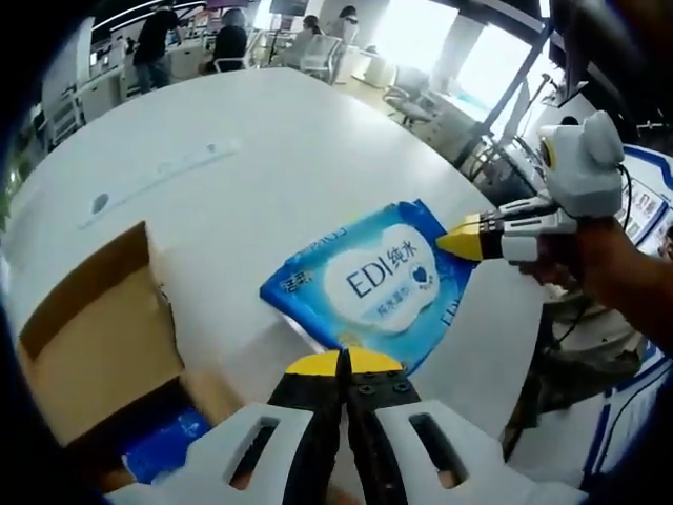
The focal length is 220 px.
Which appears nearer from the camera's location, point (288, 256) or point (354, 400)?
point (354, 400)

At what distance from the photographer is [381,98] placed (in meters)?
3.208

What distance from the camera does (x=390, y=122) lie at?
532mm

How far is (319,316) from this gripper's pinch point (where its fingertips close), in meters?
0.019

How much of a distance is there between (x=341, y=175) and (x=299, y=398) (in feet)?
1.013

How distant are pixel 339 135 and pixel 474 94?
4.048 metres

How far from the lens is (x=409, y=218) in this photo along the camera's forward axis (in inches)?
7.77

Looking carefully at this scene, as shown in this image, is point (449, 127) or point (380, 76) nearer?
point (449, 127)

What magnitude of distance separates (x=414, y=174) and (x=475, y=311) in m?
0.273

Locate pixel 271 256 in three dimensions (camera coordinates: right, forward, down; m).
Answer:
(-0.074, 0.218, 0.006)

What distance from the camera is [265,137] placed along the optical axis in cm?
33.3

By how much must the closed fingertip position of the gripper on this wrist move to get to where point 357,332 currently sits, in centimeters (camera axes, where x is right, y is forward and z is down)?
(1.0, 0.9, 0.1)

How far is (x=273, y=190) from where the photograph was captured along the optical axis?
10.57 inches

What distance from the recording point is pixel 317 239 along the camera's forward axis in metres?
0.246

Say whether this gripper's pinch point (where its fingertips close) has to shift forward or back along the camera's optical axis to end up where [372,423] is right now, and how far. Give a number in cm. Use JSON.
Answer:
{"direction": "back", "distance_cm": 7.4}

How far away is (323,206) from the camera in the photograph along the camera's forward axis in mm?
276

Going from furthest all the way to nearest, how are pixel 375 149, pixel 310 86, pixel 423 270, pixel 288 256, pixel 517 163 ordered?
pixel 310 86 > pixel 517 163 > pixel 375 149 > pixel 288 256 > pixel 423 270

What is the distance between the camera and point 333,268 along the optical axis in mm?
153

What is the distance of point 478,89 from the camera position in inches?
101.01

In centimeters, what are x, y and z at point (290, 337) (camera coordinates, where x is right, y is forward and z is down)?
(-4.8, 18.1, 7.6)

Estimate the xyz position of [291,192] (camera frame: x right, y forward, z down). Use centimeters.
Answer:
(-6.9, 27.5, -7.6)

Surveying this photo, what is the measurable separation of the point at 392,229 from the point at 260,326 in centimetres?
14.3

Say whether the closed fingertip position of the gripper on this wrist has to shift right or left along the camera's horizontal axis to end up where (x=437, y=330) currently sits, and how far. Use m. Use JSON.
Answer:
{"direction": "right", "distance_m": 0.075}

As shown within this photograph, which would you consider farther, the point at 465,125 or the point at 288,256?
the point at 465,125

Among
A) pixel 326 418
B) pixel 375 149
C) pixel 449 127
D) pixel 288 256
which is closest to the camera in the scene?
pixel 326 418

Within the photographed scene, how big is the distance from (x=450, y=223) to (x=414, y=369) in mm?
274

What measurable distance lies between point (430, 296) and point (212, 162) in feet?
1.075
